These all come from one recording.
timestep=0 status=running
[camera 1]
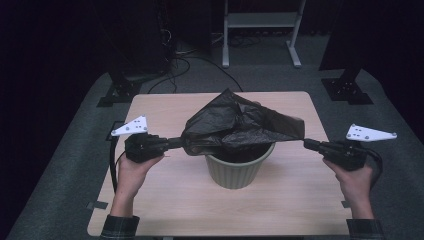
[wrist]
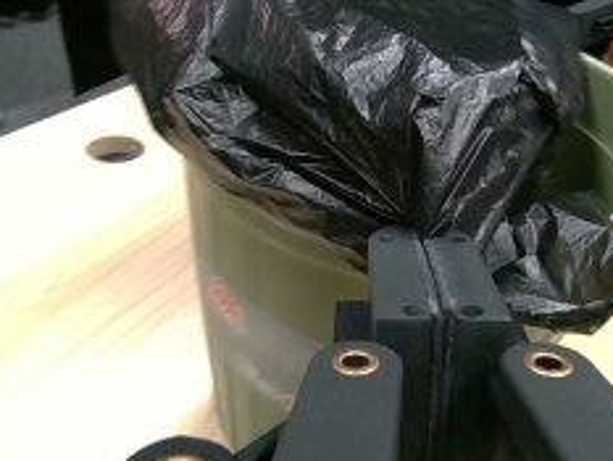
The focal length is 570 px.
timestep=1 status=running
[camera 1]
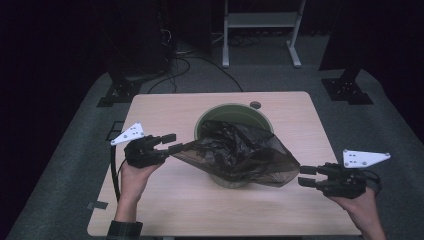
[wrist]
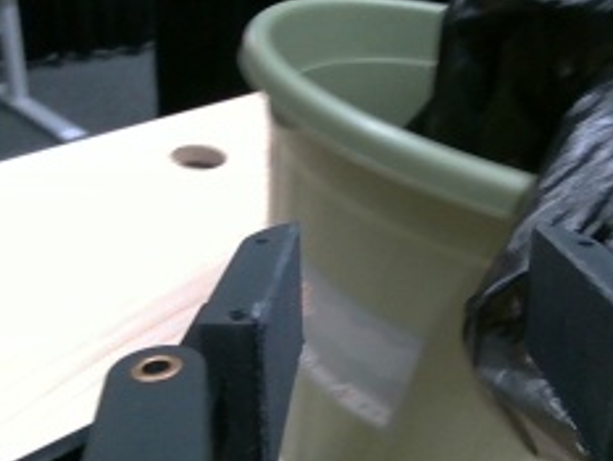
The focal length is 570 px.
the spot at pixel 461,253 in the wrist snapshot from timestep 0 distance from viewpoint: 102mm
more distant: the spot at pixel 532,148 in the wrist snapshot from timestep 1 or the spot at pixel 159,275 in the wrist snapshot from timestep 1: the spot at pixel 159,275 in the wrist snapshot from timestep 1
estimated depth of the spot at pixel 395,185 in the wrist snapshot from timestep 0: 125mm
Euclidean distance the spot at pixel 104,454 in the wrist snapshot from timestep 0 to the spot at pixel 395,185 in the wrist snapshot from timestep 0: 245mm
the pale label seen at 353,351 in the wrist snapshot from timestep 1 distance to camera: 210mm
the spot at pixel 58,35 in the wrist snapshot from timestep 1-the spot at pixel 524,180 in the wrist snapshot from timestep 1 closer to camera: the spot at pixel 524,180 in the wrist snapshot from timestep 1
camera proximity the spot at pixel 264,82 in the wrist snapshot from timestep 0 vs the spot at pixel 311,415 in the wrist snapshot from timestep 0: the spot at pixel 311,415 in the wrist snapshot from timestep 0
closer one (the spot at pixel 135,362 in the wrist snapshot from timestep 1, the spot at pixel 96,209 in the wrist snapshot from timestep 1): the spot at pixel 135,362 in the wrist snapshot from timestep 1
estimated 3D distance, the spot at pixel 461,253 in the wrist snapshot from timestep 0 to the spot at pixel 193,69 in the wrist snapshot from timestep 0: 88mm
